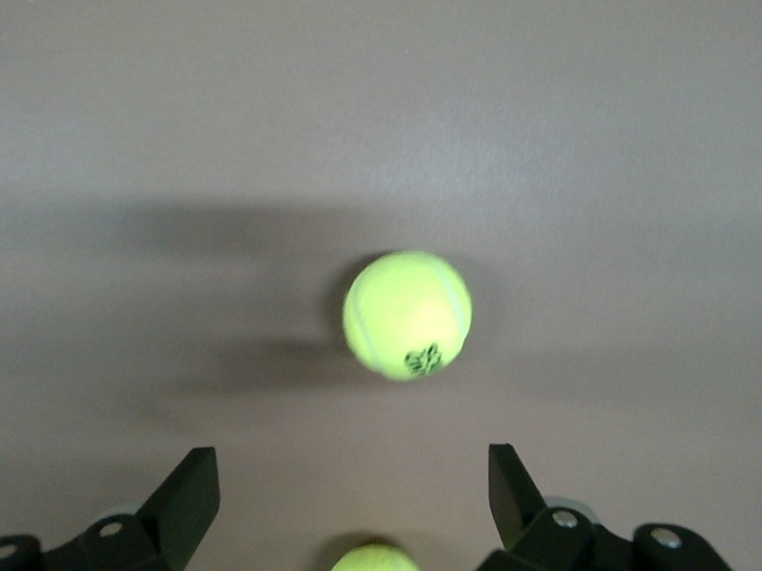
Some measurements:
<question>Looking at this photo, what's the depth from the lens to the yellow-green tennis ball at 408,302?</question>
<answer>The depth is 8.8 inches.</answer>
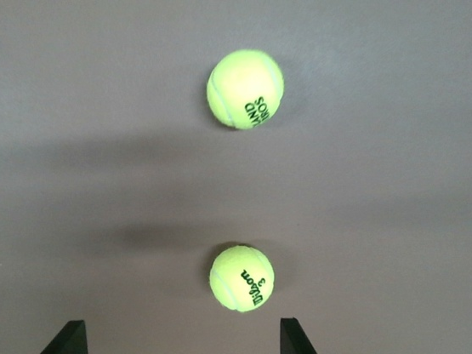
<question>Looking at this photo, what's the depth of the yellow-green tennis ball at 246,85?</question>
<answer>The depth is 10.7 inches.</answer>
